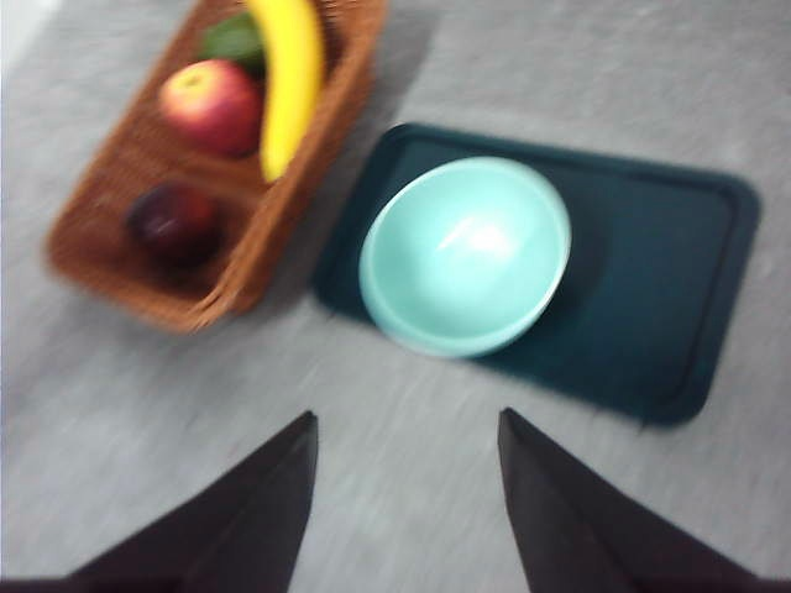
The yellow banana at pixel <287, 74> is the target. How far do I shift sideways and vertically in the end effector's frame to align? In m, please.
0.088 metres left, then 0.074 metres up
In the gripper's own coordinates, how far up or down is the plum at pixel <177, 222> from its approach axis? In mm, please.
27 millimetres down
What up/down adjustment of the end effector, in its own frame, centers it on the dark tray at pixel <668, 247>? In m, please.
0.026 metres down
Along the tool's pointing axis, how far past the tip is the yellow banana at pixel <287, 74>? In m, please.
0.343 metres
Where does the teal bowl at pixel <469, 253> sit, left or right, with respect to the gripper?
right
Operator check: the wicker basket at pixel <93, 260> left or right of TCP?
left
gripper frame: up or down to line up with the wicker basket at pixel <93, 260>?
down
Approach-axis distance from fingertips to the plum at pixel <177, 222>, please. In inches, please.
11.7 inches
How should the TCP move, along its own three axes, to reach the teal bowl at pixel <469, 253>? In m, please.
0.043 metres right, then 0.040 metres down, then 0.261 metres forward
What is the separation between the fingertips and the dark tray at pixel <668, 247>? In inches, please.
11.0 inches
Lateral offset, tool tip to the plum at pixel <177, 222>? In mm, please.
167 millimetres left
